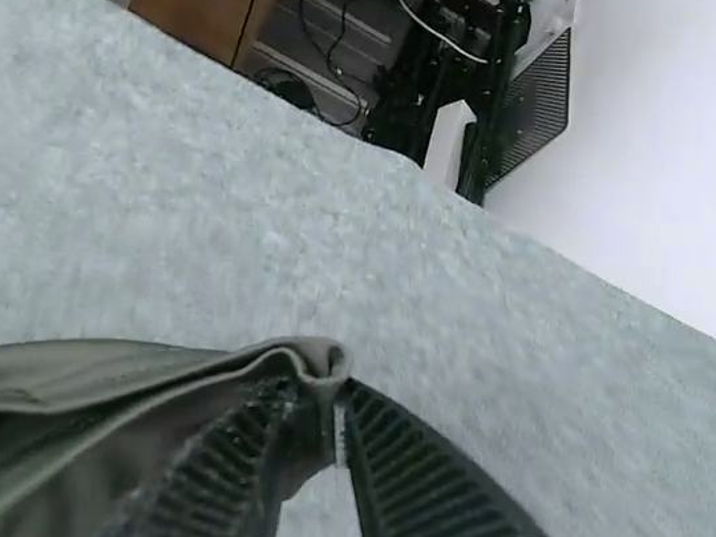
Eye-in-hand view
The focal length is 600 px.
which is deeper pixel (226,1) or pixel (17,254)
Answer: pixel (226,1)
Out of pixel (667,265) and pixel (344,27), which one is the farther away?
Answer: Pixel (344,27), by depth.
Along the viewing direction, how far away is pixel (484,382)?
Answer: The camera is 411 mm from pixel (484,382).
